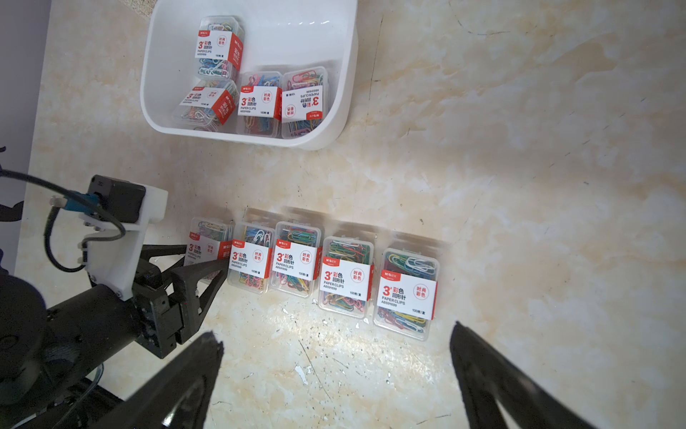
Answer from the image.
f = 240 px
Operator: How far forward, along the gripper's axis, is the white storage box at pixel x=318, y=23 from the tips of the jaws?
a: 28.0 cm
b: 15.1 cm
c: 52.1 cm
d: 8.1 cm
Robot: a: 28.0 cm
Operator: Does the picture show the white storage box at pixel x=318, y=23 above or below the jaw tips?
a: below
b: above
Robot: b: above
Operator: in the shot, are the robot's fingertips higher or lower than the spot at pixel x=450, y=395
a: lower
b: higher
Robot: b: higher
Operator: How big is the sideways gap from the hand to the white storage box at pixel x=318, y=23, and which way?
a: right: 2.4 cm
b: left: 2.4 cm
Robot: b: left: 2.4 cm
